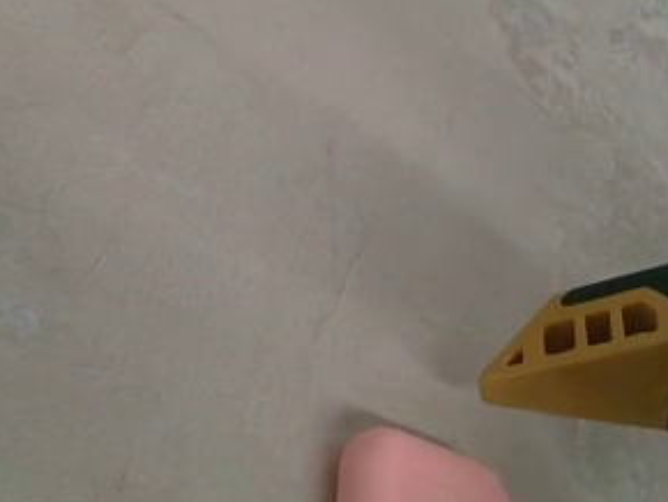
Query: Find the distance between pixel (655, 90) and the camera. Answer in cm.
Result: 52.7 centimeters
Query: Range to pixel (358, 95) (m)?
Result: 0.355 meters
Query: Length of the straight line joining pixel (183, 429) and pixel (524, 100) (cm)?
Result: 25.9 centimeters
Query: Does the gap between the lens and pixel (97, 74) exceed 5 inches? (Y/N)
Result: Y
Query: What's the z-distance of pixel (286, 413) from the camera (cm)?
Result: 27.0 centimeters
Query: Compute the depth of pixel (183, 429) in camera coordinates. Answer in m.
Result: 0.246 meters
